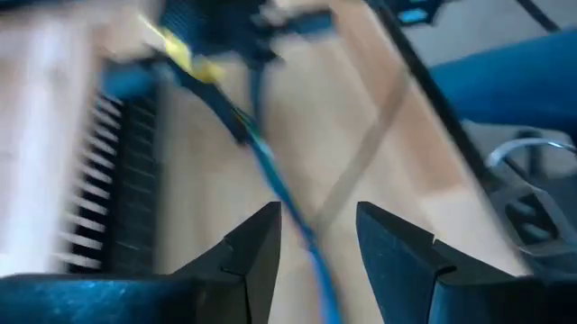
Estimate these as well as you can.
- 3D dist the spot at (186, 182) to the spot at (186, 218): 3.3 cm
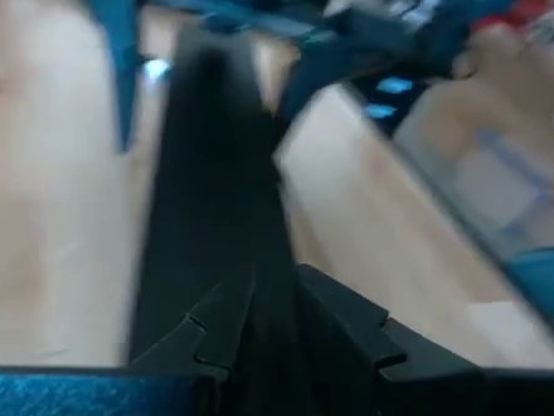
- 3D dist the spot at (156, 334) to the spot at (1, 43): 24.4 cm
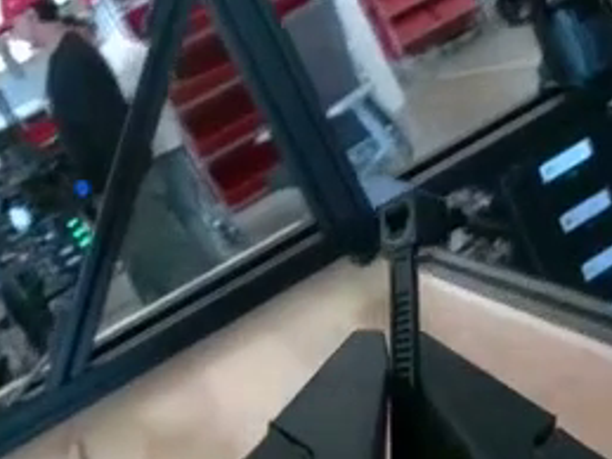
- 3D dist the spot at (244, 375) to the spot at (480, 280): 14.2 cm
